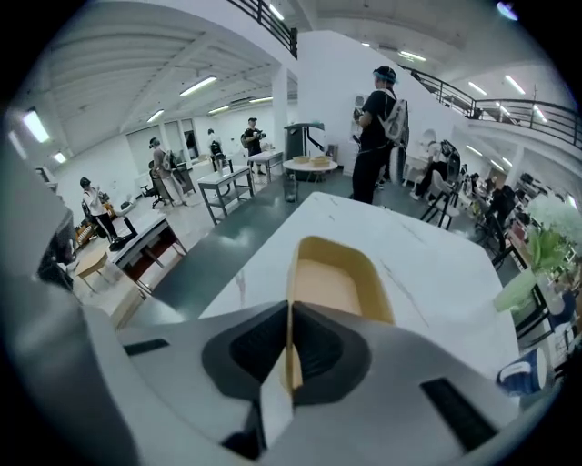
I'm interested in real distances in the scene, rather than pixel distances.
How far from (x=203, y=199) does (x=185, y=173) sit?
799mm

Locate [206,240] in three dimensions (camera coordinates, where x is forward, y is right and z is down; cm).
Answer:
(142.8, -98.2, 10.1)

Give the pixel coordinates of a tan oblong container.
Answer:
[342, 282]

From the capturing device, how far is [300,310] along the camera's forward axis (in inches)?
3.73

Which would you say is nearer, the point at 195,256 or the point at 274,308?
the point at 274,308

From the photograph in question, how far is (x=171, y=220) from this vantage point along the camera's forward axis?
81.01 inches

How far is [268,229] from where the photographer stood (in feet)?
5.043

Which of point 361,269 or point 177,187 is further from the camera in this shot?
point 177,187

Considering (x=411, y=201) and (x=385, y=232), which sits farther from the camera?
(x=411, y=201)

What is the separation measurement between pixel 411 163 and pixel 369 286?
3666mm

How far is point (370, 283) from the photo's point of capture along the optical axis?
0.158 m

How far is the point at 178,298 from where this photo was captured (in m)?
0.878

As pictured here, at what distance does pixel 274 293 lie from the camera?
0.207m

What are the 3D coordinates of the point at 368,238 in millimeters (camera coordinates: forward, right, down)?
(302, 181, 14)

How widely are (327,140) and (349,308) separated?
3512 mm

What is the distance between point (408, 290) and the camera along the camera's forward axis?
19.5cm

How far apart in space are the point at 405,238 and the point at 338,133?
3.270 meters

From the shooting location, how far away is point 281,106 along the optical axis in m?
2.159
